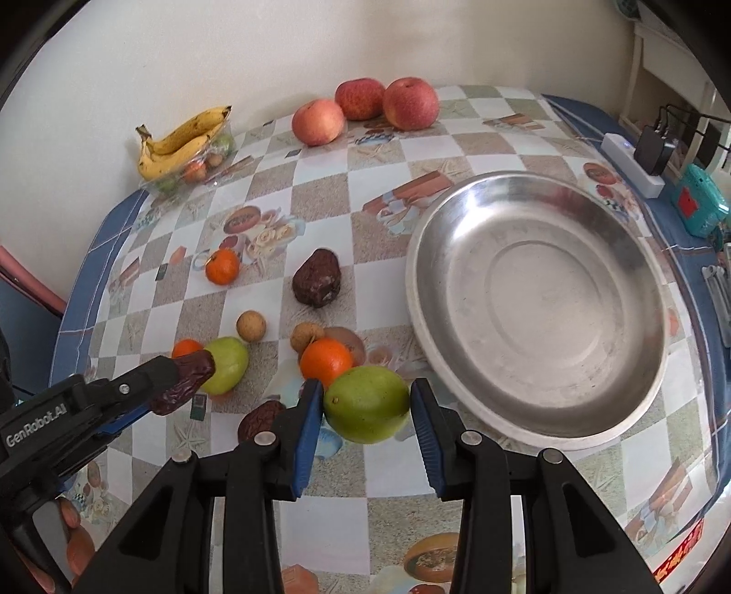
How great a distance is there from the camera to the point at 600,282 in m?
0.183

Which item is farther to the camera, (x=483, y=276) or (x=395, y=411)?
(x=483, y=276)

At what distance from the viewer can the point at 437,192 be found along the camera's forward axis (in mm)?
250

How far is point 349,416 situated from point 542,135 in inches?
16.26

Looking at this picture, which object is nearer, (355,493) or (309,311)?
(355,493)

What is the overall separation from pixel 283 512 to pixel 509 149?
0.418m

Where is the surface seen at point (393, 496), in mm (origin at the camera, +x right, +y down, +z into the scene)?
(20, 121, 157)

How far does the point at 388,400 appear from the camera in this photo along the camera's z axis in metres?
0.112

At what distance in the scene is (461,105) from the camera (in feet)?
1.077

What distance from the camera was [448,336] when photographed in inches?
7.40

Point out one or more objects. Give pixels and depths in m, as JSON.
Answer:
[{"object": "green mango", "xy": [366, 404], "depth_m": 0.109}, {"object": "bowl", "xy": [539, 301], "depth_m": 0.192}]

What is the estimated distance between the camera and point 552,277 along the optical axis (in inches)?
7.77

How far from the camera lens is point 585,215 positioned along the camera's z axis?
19.2 centimetres

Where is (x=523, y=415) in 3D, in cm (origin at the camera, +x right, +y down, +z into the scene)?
(10.4, 6.6, 15.3)

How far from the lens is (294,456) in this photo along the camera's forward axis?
73 millimetres

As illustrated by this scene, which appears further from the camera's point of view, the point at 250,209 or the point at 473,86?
the point at 473,86

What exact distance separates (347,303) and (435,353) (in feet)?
0.296

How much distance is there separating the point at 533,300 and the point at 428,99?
0.890 feet
